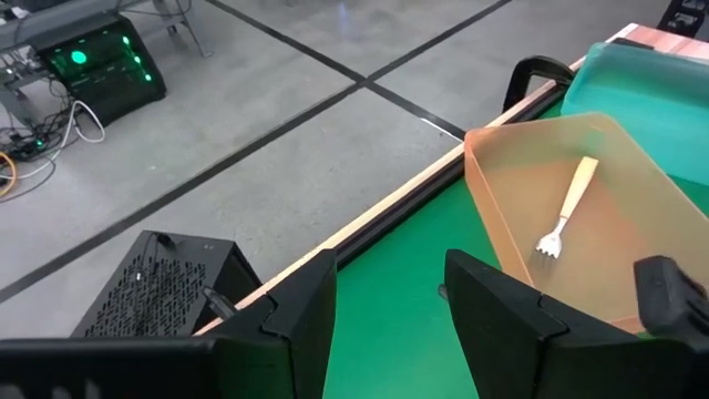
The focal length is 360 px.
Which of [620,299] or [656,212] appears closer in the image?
[620,299]

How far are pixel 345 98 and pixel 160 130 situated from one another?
3.605ft

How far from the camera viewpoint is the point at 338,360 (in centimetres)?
35.2

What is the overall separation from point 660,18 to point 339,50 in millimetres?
2127

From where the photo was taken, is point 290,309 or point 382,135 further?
point 382,135

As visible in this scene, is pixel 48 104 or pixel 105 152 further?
pixel 48 104

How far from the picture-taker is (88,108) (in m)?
2.096

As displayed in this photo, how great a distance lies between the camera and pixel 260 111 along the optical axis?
2095 mm

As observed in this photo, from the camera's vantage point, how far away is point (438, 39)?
7.971 feet

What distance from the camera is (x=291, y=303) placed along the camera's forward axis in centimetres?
7.1

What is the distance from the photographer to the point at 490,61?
220.7cm

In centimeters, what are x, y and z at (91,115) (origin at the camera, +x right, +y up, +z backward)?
(-163.4, 53.4, -217.2)

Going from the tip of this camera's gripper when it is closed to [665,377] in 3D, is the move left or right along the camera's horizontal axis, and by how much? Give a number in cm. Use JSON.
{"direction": "right", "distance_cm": 2.3}

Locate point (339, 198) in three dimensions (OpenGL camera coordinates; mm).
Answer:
(-84, 18, -1610)

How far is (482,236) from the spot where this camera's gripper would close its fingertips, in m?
0.345

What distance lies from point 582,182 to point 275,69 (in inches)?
89.66

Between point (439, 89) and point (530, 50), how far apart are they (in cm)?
71.3

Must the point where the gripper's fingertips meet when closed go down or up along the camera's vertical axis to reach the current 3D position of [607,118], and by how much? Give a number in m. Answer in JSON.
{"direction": "up", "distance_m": 0.127}

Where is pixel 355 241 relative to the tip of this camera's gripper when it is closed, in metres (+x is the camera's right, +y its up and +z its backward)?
(-0.014, -0.025, -0.309)

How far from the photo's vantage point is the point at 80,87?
6.757 feet

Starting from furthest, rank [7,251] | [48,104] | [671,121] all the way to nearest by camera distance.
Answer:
[48,104], [7,251], [671,121]

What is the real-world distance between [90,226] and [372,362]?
1.840 m

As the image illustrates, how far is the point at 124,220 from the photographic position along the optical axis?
5.486 feet

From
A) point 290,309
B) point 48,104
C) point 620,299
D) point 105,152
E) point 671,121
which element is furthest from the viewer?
point 48,104

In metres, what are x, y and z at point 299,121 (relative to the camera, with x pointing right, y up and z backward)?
(-0.327, 0.455, -2.001)

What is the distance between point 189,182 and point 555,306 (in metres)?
1.932

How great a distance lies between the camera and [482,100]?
6.472 ft
